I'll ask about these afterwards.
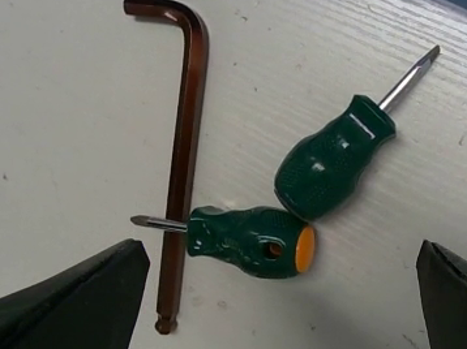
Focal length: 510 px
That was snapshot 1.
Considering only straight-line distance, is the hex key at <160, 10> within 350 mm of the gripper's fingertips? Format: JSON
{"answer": true}
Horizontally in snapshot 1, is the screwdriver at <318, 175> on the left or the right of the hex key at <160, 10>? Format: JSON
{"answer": "right"}
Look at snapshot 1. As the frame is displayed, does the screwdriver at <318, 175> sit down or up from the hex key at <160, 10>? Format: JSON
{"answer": "down"}
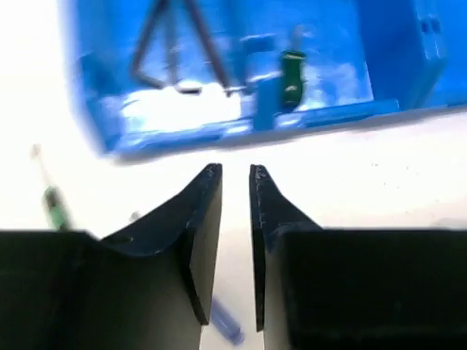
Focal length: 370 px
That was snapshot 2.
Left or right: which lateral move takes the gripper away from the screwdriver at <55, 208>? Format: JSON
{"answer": "right"}
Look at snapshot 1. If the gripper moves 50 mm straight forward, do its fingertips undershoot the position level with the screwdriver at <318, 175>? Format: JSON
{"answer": true}
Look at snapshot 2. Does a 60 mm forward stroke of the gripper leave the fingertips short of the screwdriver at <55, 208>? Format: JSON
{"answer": true}
